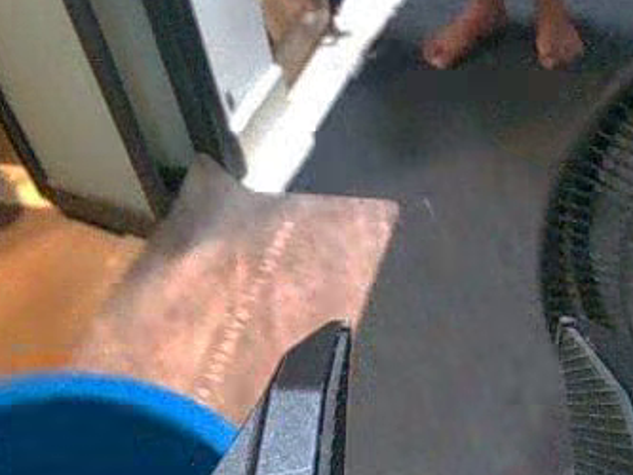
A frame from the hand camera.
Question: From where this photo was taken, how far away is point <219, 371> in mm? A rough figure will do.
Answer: The z-distance from the camera to point <219, 371> is 1024 millimeters.

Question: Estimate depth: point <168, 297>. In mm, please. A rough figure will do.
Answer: The depth of point <168, 297> is 1134 millimeters.

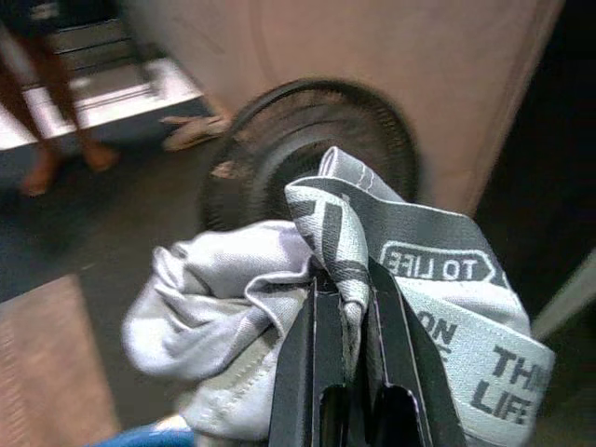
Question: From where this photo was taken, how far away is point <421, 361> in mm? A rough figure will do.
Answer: The z-distance from the camera to point <421, 361> is 72 millimeters.

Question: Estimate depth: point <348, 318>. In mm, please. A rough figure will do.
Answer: The depth of point <348, 318> is 81 millimeters.

